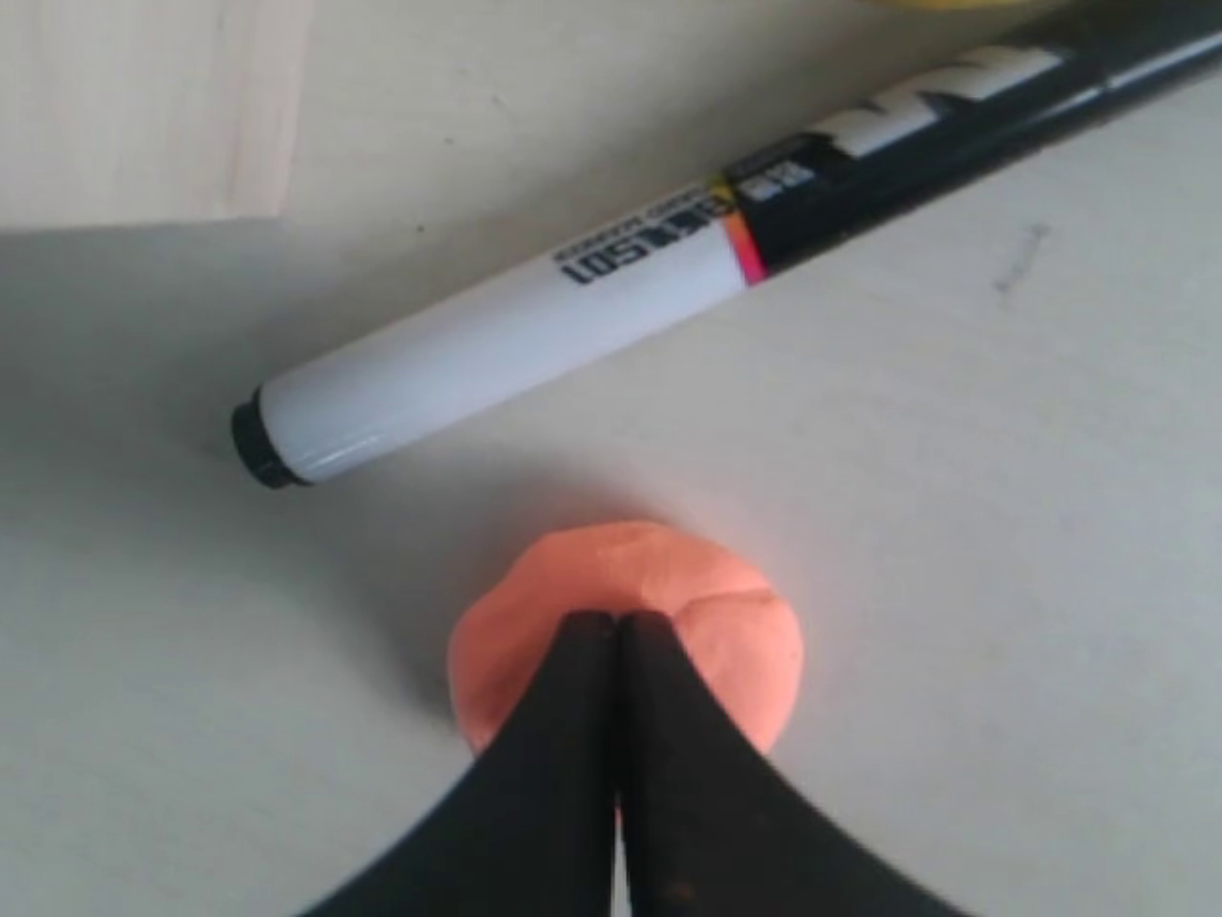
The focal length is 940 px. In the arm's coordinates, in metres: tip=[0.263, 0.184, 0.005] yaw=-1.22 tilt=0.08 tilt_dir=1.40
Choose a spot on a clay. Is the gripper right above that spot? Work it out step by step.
Clay: pixel (739, 631)
Where the gripper would land: (626, 604)
Gap right in the image ~ 0.016 m
Gap up in the image ~ 0.005 m, ignoring height (the point only appears below the landing spot because of the viewpoint)
Image right, in the arm's axes = (cos(yaw), sin(yaw)) = (cos(-1.22), sin(-1.22)) = (0.344, -0.939)
Image up, in the arm's axes = (-sin(yaw), cos(yaw)) = (0.939, 0.344)
Move = gap right * image right + gap up * image up = 0.016 * (0.344, -0.939) + 0.005 * (0.939, 0.344) = (0.010, -0.013) m
Target = tip + move = (0.263, 0.184) + (0.010, -0.013) = (0.273, 0.171) m
Length of the move = sqrt(0.010**2 + (-0.013)**2) = 0.016 m
Lined up (within 0.02 m)? 0.016 < 0.02, so yes
